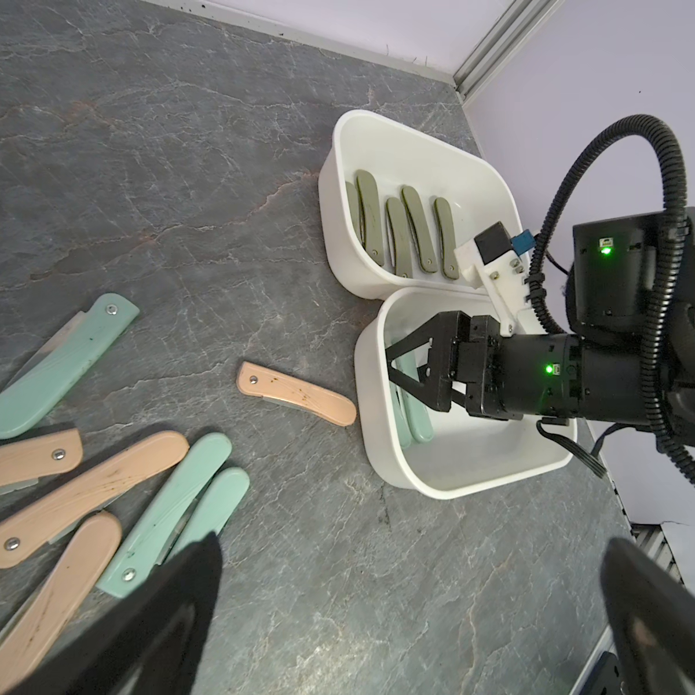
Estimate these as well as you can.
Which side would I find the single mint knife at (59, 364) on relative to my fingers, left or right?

I'd say left.

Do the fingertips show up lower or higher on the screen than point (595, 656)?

The fingertips are higher in the camera image.

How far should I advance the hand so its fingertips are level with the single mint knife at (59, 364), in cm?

Still 13.7 centimeters.

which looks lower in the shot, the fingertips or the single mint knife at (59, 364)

In the shot, the fingertips appear lower than the single mint knife at (59, 364).

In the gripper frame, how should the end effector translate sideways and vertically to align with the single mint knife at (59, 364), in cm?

Move the gripper 19.9 centimeters to the left and 2.6 centimeters down.

